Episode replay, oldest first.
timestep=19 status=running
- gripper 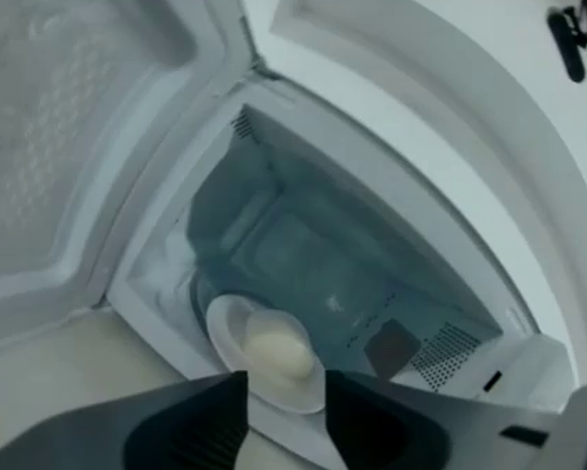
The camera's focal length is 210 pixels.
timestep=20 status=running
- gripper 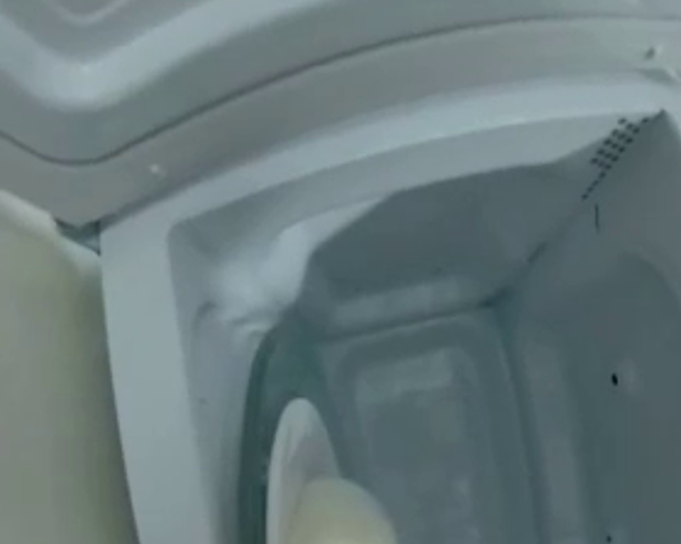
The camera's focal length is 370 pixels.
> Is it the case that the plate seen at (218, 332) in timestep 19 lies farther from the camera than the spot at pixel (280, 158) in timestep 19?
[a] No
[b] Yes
[a] No
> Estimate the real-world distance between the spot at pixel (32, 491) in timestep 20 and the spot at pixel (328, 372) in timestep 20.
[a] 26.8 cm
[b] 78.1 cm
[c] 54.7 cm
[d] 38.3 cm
[a] 26.8 cm
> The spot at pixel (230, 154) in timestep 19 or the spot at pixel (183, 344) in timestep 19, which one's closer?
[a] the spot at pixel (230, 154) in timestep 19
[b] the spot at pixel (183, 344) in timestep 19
[b] the spot at pixel (183, 344) in timestep 19
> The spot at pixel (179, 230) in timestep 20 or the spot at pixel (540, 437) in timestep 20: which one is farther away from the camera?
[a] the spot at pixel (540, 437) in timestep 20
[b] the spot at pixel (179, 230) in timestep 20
[a] the spot at pixel (540, 437) in timestep 20
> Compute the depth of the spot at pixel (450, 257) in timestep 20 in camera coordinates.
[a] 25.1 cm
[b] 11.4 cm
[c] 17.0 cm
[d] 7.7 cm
[a] 25.1 cm
